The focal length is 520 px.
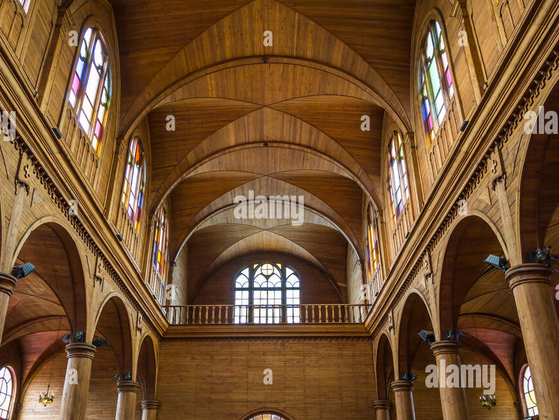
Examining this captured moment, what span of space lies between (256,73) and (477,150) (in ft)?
28.0

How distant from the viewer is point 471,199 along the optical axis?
30.6 feet

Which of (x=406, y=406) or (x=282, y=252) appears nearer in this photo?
(x=406, y=406)

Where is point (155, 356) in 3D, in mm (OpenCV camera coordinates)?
(-4328, 5109, 17893)

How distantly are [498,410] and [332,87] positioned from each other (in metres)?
13.1

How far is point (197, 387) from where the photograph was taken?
1812 cm

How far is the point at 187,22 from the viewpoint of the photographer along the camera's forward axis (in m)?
13.6

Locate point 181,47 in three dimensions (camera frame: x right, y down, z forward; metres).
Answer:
(-2.59, -4.26, 14.00)

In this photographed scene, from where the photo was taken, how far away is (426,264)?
1184 centimetres

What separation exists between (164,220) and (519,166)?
49.0ft

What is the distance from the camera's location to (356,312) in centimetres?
2148

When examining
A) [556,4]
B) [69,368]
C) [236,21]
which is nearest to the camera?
[556,4]

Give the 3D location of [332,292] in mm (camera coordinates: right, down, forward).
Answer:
(2422, 3839, 24036)

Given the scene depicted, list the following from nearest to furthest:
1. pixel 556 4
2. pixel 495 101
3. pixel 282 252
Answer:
pixel 556 4
pixel 495 101
pixel 282 252

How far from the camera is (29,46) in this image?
903cm

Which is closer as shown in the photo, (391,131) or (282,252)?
(391,131)

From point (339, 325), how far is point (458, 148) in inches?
425

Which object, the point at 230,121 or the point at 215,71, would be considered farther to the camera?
the point at 230,121

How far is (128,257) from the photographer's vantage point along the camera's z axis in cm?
1374

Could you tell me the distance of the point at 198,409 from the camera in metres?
17.7

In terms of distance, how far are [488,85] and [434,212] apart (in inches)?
130

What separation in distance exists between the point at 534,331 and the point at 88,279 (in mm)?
8655

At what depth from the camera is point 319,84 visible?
52.0ft
